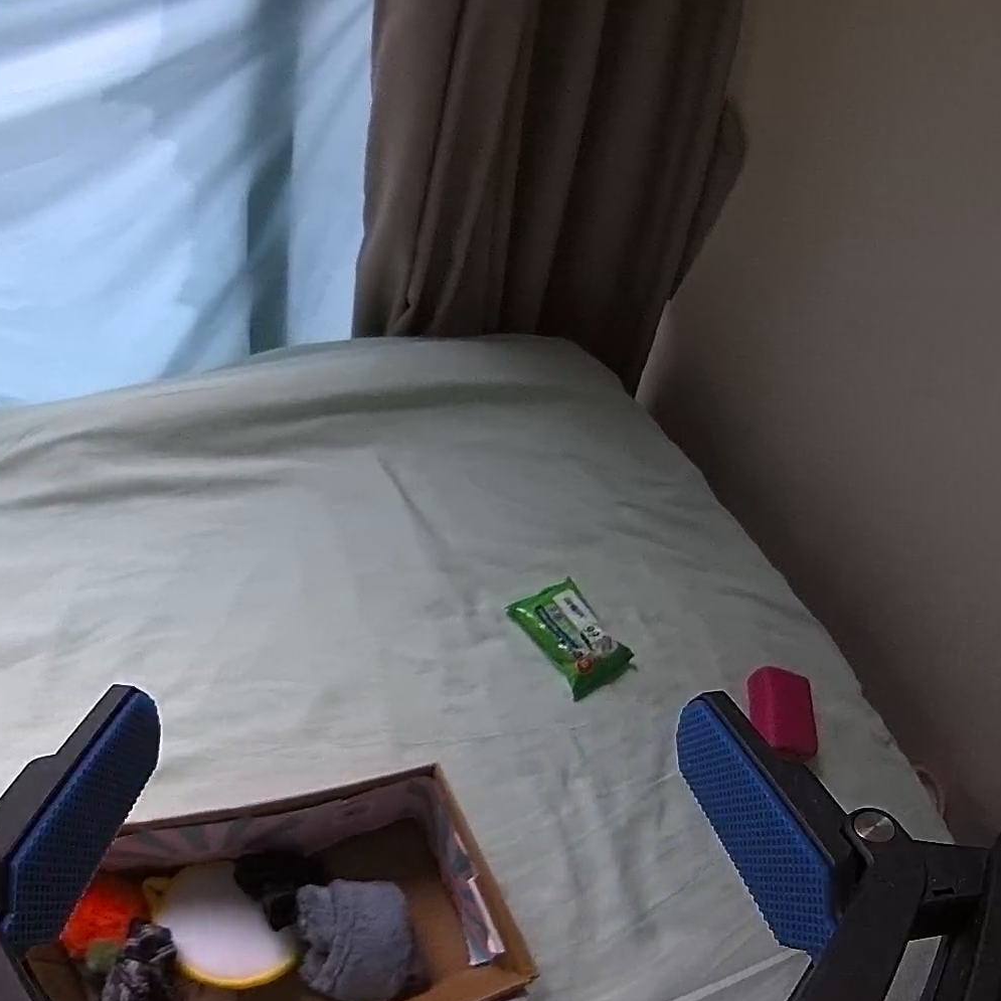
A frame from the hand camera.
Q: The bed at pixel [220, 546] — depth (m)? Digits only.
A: 0.634
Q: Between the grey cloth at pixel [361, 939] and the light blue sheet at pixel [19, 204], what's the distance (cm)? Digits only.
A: 88.5
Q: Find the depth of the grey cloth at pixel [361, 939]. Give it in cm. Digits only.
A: 31.1
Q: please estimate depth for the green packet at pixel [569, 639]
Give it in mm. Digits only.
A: 563
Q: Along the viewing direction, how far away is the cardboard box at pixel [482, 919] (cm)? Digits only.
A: 32.6
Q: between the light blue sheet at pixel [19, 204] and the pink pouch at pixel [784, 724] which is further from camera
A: light blue sheet
